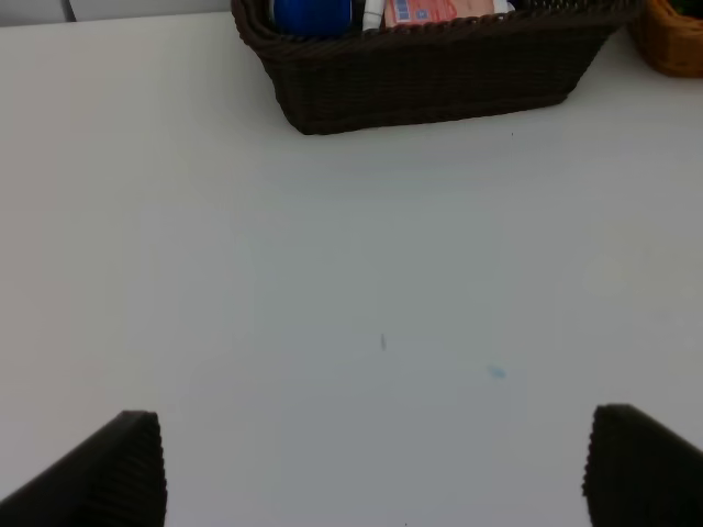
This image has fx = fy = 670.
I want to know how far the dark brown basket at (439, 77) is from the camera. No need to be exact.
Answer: 48 centimeters
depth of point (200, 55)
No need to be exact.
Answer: 58 centimeters
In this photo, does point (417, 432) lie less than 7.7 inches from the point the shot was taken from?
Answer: no
